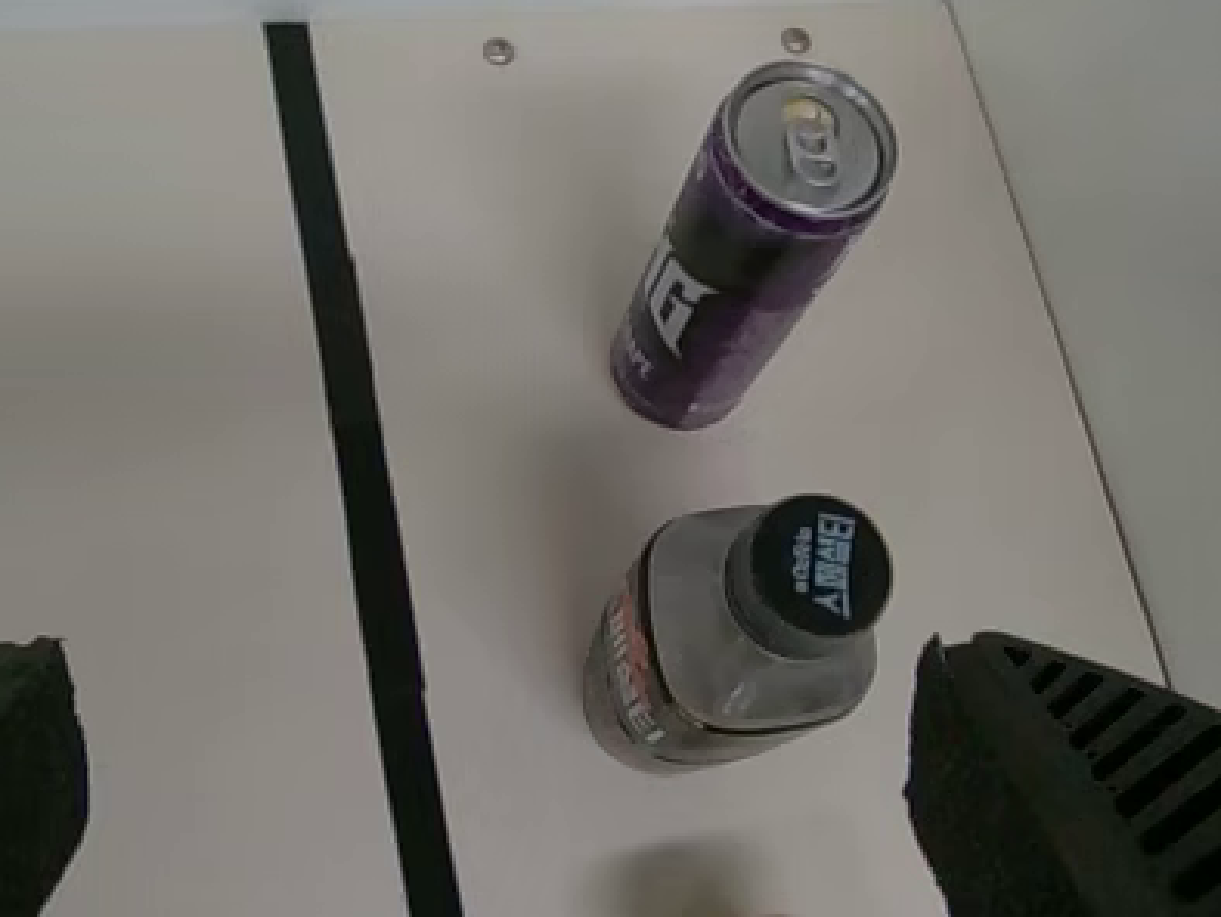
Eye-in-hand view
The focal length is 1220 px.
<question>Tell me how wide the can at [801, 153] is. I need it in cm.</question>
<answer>5.2</answer>
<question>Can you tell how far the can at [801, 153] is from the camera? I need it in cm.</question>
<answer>35.8</answer>
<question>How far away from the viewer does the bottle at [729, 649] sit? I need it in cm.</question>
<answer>32.6</answer>
